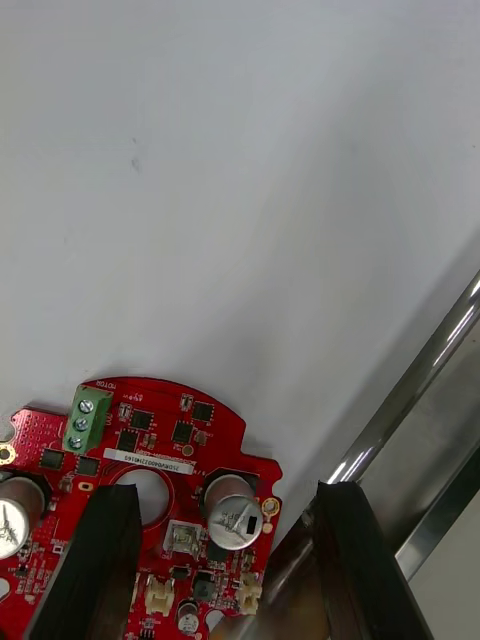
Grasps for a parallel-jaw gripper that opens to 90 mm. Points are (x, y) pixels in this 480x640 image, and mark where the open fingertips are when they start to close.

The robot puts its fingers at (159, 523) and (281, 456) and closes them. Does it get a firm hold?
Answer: Yes

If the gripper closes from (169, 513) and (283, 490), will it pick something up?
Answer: Yes

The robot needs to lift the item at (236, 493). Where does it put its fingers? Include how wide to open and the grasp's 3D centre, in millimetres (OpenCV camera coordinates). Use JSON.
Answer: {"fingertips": [[169, 529], [284, 477]], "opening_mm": 39, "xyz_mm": [-1, 60, 122]}

